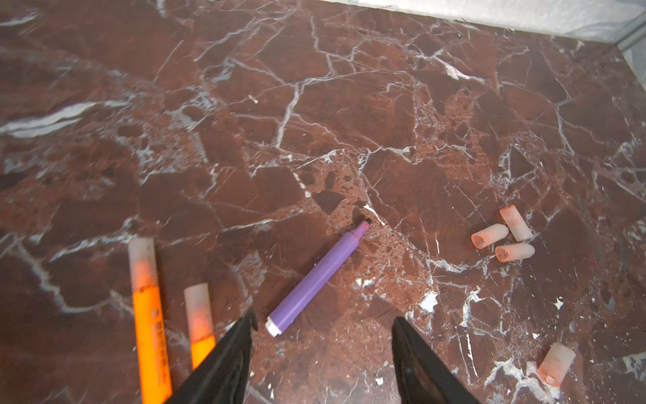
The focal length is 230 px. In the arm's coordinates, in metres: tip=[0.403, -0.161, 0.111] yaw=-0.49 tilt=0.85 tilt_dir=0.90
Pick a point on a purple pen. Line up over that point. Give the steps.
Purple pen: pixel (315, 279)
Going straight down, the gripper lands at: (296, 315)
Error right in the picture: about 0.014 m
Error up in the picture: about 0.025 m
Picture right, in the arm's axes = (cos(yaw), sin(yaw)) = (cos(-0.49), sin(-0.49)) = (0.882, -0.471)
Picture up, in the arm's axes = (-sin(yaw), cos(yaw)) = (0.471, 0.882)
Move = error right * picture right + error up * picture up = 0.014 * (0.882, -0.471) + 0.025 * (0.471, 0.882) = (0.024, 0.015) m
Target = tip + move = (0.403, -0.161) + (0.024, 0.015) = (0.427, -0.146) m
Distance to move = sqrt(0.024^2 + 0.015^2) = 0.028 m
Lined up to begin with (within 0.02 m)? 0.028 >= 0.02, so no
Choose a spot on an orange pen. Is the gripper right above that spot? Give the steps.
Orange pen: pixel (148, 315)
Going straight down, the gripper lands at: (296, 315)
Error right in the picture: about -0.102 m
Error up in the picture: about 0.002 m
Picture right, in the arm's axes = (cos(yaw), sin(yaw)) = (cos(-0.49), sin(-0.49)) = (0.882, -0.471)
Picture up, in the arm's axes = (-sin(yaw), cos(yaw)) = (0.471, 0.882)
Move = error right * picture right + error up * picture up = -0.102 * (0.882, -0.471) + 0.002 * (0.471, 0.882) = (-0.089, 0.050) m
Target = tip + move = (0.403, -0.161) + (-0.089, 0.050) = (0.314, -0.111) m
Distance to move = sqrt((-0.089)^2 + 0.050^2) = 0.102 m
Lined up (within 0.02 m)? 0.102 >= 0.02, so no
